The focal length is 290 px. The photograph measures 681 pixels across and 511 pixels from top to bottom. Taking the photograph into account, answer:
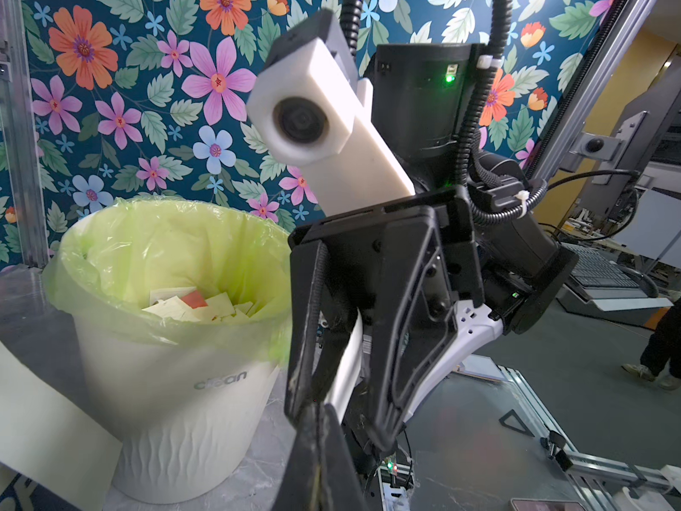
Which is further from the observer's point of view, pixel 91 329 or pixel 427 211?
pixel 91 329

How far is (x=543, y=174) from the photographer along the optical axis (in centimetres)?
60.4

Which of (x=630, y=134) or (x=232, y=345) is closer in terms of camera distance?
(x=232, y=345)

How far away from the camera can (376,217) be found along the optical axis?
0.143 metres

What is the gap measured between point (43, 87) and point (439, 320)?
0.798m

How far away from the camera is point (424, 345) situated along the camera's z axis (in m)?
0.148

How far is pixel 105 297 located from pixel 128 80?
1.670 feet

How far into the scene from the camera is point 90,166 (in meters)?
0.578

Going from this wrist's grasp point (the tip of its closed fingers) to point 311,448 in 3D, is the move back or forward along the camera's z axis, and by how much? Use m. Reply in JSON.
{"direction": "back", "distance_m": 0.021}

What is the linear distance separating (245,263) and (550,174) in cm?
61.7

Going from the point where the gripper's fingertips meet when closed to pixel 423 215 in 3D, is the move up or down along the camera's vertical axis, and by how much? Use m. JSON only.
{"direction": "up", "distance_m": 0.068}

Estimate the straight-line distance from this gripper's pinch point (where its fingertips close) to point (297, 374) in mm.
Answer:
31

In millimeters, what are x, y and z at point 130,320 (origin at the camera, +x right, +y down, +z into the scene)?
(-165, 48, 214)

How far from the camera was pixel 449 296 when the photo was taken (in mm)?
156

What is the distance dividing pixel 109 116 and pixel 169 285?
0.375m

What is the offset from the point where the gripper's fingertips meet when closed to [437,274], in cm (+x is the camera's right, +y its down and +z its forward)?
(5.5, -4.2, 5.4)

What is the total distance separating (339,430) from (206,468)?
0.372 m

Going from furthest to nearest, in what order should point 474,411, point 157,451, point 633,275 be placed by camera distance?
point 633,275 > point 474,411 > point 157,451

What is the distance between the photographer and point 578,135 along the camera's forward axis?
57.9 cm

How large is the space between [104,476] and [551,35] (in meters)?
0.841

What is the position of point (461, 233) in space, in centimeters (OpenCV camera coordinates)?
(6.0, -1.0, 14.8)

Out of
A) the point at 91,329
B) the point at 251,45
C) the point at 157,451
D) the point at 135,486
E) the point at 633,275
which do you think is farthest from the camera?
the point at 633,275

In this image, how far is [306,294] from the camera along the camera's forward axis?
0.138 meters

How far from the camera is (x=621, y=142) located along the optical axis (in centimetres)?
55.3

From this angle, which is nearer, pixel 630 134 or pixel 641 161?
pixel 641 161

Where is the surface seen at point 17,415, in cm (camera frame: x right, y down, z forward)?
(-23.9, 11.1, 19.5)

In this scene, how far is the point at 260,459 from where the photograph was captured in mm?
439
